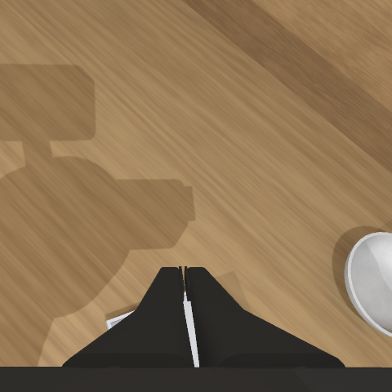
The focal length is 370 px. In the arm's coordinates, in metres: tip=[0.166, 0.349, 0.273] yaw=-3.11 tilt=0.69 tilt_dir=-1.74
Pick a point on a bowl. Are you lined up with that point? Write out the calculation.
Bowl: at (389, 285)
Where the gripper would land if lowered straight down: (128, 318)
Offset right in the picture ≈ 0.258 m
Offset up in the picture ≈ 0.038 m
Picture right, in the arm's axes = (cos(yaw), sin(yaw)) = (cos(-3.11), sin(-3.11)) = (-1.000, -0.032)
Picture up, in the arm's axes = (-sin(yaw), cos(yaw)) = (0.032, -1.000)
Move = offset right × picture right + offset up × picture up = 0.258 × (-1.000, -0.032) + 0.038 × (0.032, -1.000) = (-0.257, -0.046) m
New position = tip + move = (0.166, 0.349) + (-0.257, -0.046) = (-0.091, 0.303) m
Distance to move = √((-0.257)² + (-0.046)²) = 0.261 m
Lined up (within 0.02 m)? 0.261 ≥ 0.02, so no
